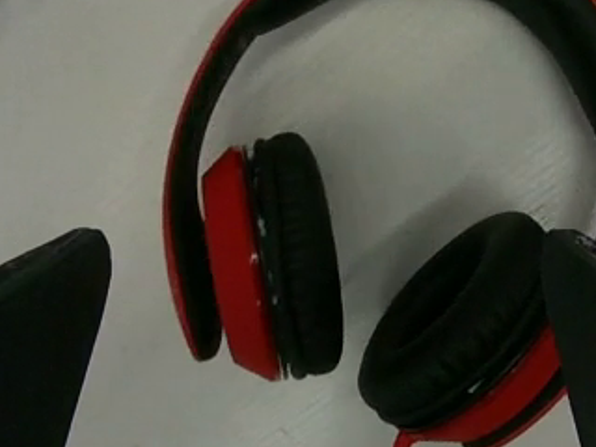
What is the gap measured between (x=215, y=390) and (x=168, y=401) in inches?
0.87

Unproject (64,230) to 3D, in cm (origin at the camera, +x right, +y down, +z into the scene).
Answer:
(-10.1, 0.2, 32.7)

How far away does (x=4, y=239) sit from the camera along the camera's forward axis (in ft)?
1.087

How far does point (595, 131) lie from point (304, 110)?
0.379 ft

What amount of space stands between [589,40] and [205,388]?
0.215 meters

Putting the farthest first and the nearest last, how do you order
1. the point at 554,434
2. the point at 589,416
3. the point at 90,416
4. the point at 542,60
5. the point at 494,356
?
the point at 90,416
the point at 554,434
the point at 542,60
the point at 494,356
the point at 589,416

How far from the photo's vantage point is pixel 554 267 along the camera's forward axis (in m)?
0.140

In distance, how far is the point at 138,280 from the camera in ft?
1.069

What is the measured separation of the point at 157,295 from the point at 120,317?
0.066 ft

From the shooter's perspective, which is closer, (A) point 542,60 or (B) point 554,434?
(A) point 542,60

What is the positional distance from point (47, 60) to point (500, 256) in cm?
20.5

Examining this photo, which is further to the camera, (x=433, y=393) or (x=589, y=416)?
(x=433, y=393)

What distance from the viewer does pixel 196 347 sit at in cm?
24.9

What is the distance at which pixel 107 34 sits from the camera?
30.7 centimetres

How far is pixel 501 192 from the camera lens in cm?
29.5

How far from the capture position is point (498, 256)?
0.783 ft

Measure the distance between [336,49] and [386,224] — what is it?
76 millimetres

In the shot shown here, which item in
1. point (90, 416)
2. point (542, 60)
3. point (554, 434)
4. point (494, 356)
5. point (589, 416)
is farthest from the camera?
point (90, 416)

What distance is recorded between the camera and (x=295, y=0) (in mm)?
258

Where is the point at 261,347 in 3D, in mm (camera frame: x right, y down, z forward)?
(-11, 39, 238)

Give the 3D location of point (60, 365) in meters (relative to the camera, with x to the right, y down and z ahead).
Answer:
(-0.041, 0.025, 0.132)

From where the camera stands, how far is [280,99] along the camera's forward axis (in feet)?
0.989

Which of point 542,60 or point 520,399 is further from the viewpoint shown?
point 542,60
